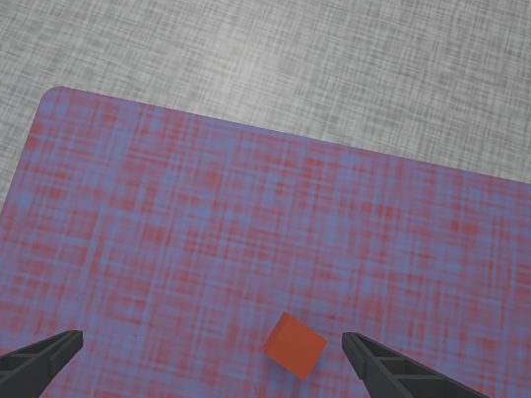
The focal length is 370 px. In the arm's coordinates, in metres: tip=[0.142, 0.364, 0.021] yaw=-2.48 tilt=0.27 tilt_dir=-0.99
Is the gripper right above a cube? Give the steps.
Cube: pixel (294, 346)
Going straight down, the gripper lands at: (220, 316)
Error right in the picture ≈ 0.034 m
Error up in the picture ≈ -0.011 m
Picture right, in the arm's axes = (cos(yaw), sin(yaw)) = (cos(-2.48), sin(-2.48)) = (-0.789, -0.614)
Picture up, in the arm's axes = (-sin(yaw), cos(yaw)) = (0.614, -0.789)
Move = error right × picture right + error up × picture up = 0.034 × (-0.789, -0.614) + (-0.011) × (0.614, -0.789) = (-0.034, -0.012) m
New position = tip + move = (0.142, 0.364) + (-0.034, -0.012) = (0.108, 0.352) m
Distance to move = √((-0.034)² + (-0.012)²) = 0.036 m
Lined up (within 0.02 m)? 0.036 ≥ 0.02, so no
